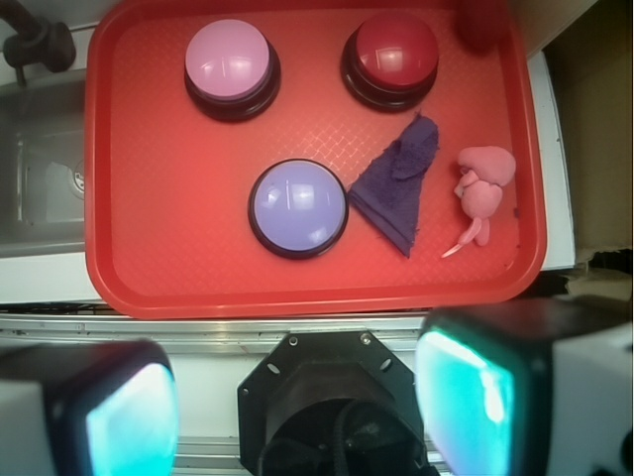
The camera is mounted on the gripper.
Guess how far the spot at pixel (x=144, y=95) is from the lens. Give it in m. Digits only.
0.299
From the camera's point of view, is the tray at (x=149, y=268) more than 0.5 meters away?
No.
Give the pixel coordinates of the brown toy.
Not in view.
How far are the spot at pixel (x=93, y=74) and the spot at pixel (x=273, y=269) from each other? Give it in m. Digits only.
0.245
